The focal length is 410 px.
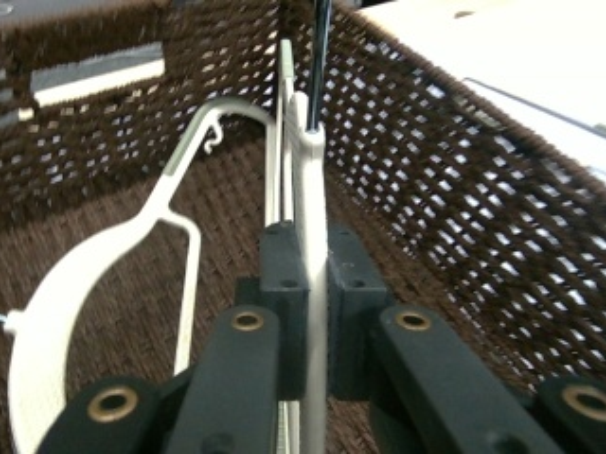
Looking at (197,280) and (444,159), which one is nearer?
(444,159)

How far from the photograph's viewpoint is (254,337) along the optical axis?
0.066m

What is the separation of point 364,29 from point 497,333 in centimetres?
18.8

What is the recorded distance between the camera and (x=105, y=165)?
0.908 ft

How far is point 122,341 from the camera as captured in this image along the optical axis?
0.217 m

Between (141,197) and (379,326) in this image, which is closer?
(379,326)

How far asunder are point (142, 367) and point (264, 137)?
19.8 centimetres

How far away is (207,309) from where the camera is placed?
0.775 feet

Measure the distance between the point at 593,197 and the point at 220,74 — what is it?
229 millimetres

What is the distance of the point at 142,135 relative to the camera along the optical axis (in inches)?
10.99

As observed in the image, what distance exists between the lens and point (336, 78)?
26.8 centimetres

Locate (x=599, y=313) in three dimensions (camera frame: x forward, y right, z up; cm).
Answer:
(18.5, 12.6, -3.7)

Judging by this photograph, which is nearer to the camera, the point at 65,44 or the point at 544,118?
the point at 65,44

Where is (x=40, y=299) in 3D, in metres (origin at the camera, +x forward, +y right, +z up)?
(0.150, -0.101, -0.028)

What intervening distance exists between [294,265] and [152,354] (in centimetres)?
16.4

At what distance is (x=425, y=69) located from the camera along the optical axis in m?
0.208

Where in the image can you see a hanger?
(309,227)

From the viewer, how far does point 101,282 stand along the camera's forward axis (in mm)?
237
